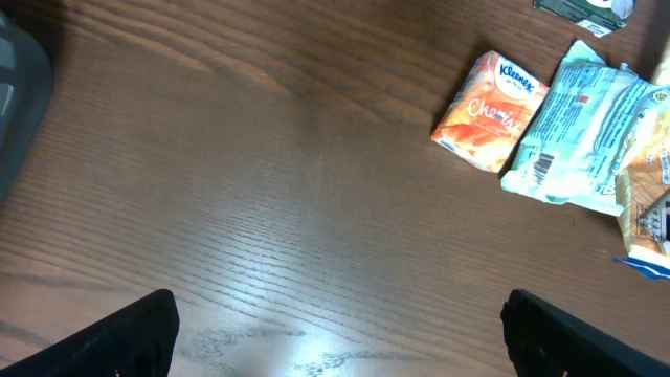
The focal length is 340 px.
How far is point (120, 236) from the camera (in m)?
0.259
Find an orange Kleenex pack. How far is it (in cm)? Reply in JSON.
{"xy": [500, 95], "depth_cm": 24.0}
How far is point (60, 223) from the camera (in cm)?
25.5
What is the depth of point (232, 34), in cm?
25.2
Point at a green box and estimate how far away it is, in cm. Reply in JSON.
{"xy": [601, 16], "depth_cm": 24.8}
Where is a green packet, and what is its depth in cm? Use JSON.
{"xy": [601, 105], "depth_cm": 24.1}
